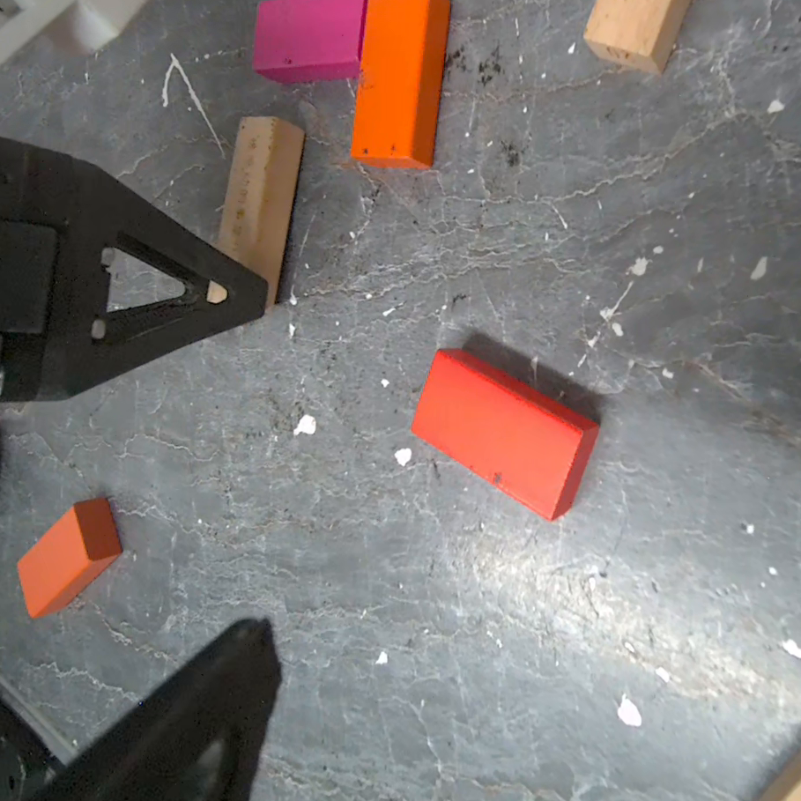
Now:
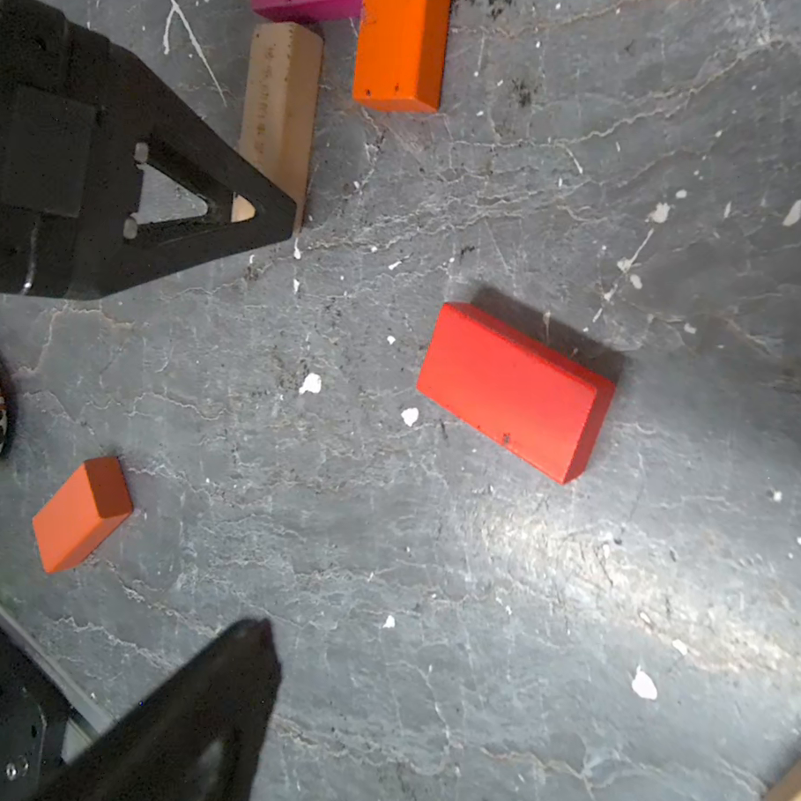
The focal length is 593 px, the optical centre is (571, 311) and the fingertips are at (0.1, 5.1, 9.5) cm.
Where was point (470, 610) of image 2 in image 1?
[461, 644]
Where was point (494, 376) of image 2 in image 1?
[485, 419]
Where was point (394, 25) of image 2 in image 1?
[390, 91]
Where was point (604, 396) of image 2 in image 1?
[589, 436]
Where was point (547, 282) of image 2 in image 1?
[535, 329]
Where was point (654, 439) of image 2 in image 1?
[636, 476]
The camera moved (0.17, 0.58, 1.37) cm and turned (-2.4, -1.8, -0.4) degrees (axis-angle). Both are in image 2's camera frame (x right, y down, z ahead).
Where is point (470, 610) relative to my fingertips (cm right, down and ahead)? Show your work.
In image 1: (461, 644)
Lens distortion: small, but non-square pixels can throw off triangulation
Depth by eye ≈ 20.4 cm
Right of the camera ≈ -3.5 cm
Down from the camera ≈ 9.6 cm
From the fingertips = (right, down, depth) − fingertips = (-3.5, 9.6, 20.4) − (0.1, 5.1, 9.5) = (-3.6, 4.5, 10.9) cm
Is that point where the fingertips would close? no
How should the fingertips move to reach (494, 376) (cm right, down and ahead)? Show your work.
In image 1: (485, 419)
Lens distortion: small, but non-square pixels can throw off triangulation
Depth by eye ≈ 18.3 cm
Right of the camera = (x − centre x) × depth ÷ focal length = (494 − 571) × 18.3 ÷ 593 = -2.4 cm
Down from the camera = (y − centre y) × depth ÷ focal length = (376 − 311) × 18.3 ÷ 593 = 2.0 cm
From the fingertips = (right, down, depth) − fingertips = (-2.4, 2.0, 18.3) − (0.1, 5.1, 9.5) = (-2.5, -3.1, 8.8) cm
Is that point where the fingertips would close? no
